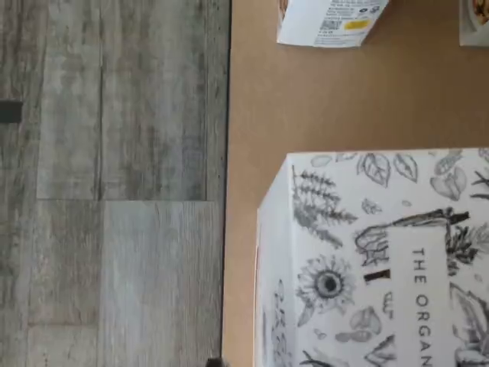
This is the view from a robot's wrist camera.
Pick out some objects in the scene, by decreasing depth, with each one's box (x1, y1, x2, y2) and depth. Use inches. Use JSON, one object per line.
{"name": "white food carton", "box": [277, 0, 388, 47], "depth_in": 11.1}
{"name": "white food carton", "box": [254, 148, 489, 367], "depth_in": 4.7}

